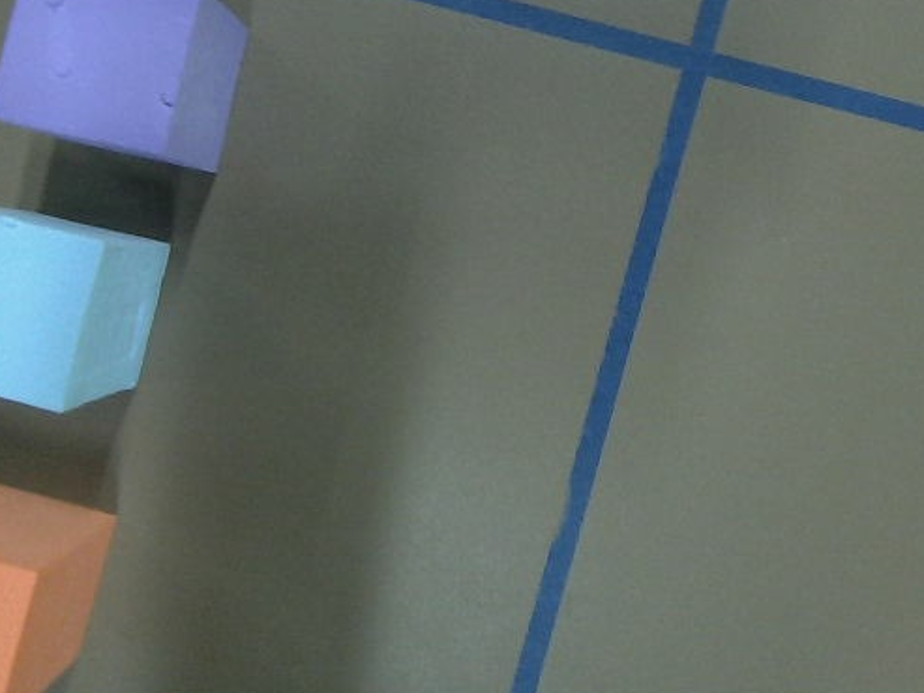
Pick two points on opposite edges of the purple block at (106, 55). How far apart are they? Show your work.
Actual size ≈ 8.0 cm
Edges: (7, 33), (234, 84)
Size in pixels = √((234 − 7)² + (84 − 33)²) = 233 px
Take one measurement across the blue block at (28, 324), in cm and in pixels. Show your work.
Actual size ≈ 6.1 cm
Edges: (12, 399), (53, 218)
Size in pixels = √((53 − 12)² + (399 − 218)²) = 186 px
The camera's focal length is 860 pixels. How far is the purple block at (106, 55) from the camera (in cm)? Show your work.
Distance from the camera = focal length × actual size / size in pixels = 860 × 8.0 / 233 = 29.5 cm
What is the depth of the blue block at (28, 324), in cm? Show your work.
Distance from the camera = focal length × actual size / size in pixels = 860 × 6.1 / 186 = 28.2 cm
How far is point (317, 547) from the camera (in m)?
0.352
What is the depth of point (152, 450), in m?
0.352
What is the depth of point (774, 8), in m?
0.355
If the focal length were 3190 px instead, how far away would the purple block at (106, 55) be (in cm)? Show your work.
Distance from the camera = focal length × actual size / size in pixels = 3190 × 8.0 / 233 = 109.5 cm
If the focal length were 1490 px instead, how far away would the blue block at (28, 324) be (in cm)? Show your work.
Distance from the camera = focal length × actual size / size in pixels = 1490 × 6.1 / 186 = 48.9 cm
